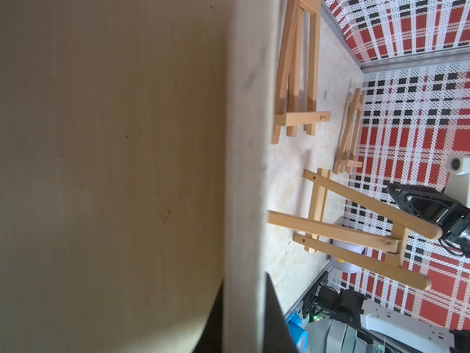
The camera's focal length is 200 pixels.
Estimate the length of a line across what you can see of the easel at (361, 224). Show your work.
Actual size ≈ 12.3 cm
Edge pixels: (343, 260), (375, 199)
Apparent size = √((375 - 343)² + (260 - 199)²) = 69 px
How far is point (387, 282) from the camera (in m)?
0.834
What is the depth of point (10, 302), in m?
0.151
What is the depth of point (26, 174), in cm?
14.7
